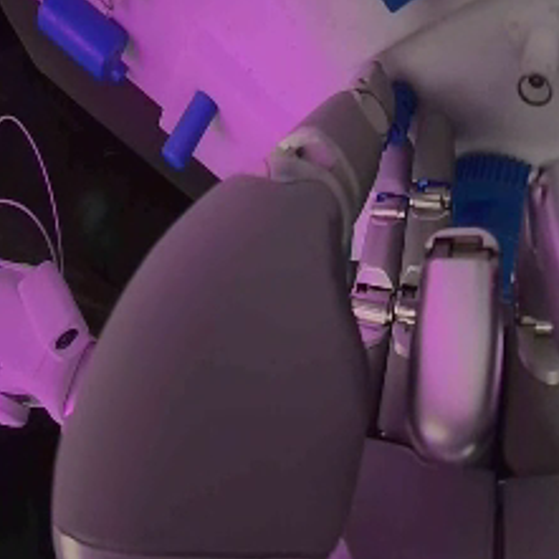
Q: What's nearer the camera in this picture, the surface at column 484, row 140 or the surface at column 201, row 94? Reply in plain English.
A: Of the surface at column 484, row 140 and the surface at column 201, row 94, nearest the camera position is the surface at column 484, row 140.
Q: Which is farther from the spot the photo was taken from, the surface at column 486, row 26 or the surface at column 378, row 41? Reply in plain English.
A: Given the surface at column 486, row 26 and the surface at column 378, row 41, the farther one from the lens is the surface at column 378, row 41.
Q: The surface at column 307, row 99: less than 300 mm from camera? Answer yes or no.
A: Yes
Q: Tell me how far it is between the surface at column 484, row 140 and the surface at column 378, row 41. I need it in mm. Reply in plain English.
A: distance from the surface at column 484, row 140 to the surface at column 378, row 41 is roughly 52 mm
